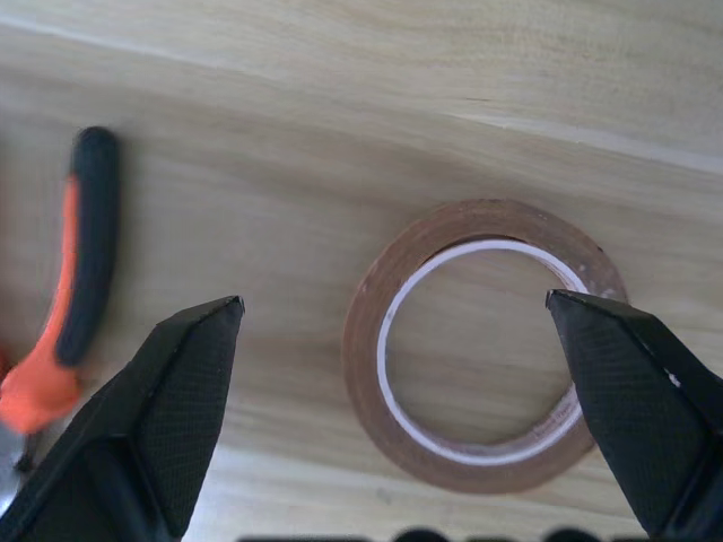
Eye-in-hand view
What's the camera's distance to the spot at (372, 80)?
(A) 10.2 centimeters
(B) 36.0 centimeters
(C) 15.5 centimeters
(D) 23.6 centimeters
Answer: C
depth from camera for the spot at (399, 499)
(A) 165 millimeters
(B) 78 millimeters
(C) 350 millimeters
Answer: A
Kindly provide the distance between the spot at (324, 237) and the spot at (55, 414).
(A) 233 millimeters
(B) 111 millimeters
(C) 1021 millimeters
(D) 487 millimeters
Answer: B
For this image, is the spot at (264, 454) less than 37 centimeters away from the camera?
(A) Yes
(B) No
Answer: A
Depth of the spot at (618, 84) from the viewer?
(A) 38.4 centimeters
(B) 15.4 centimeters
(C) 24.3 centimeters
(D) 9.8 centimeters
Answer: B
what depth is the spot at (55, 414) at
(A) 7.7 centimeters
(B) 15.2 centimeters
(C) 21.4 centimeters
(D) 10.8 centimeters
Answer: B
